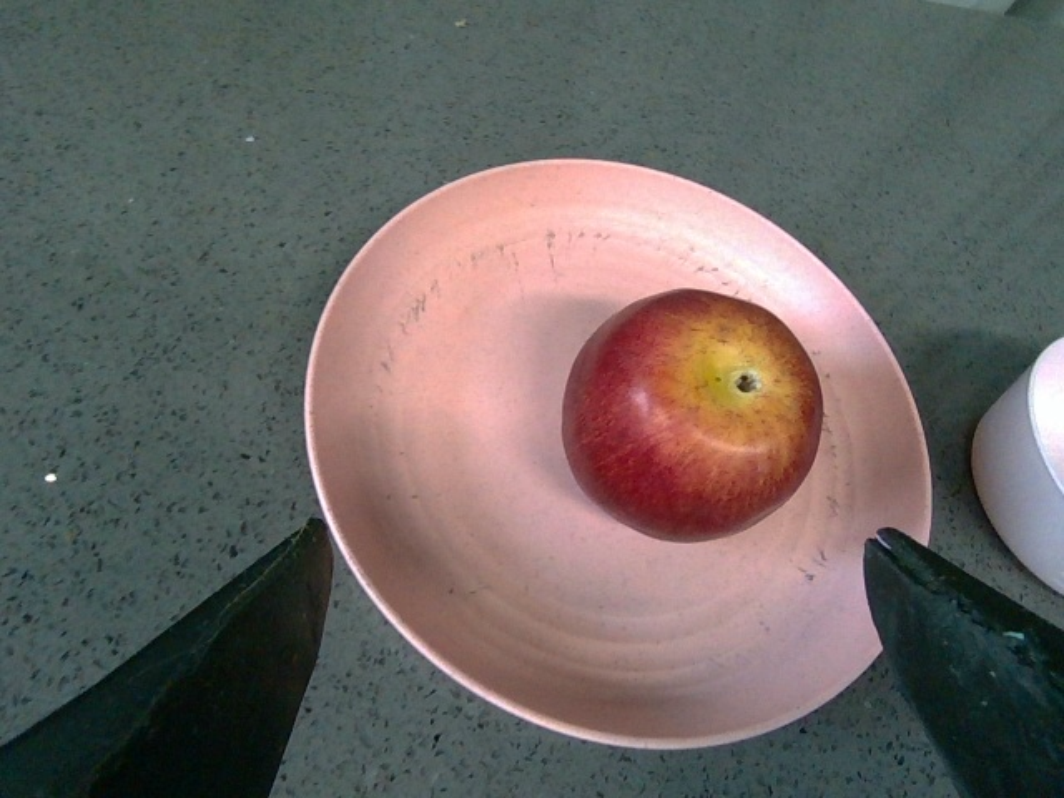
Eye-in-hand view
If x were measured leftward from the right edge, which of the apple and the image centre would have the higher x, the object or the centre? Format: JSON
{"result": "the centre"}
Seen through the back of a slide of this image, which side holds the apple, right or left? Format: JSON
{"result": "left"}
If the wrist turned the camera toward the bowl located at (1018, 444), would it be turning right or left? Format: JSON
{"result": "right"}
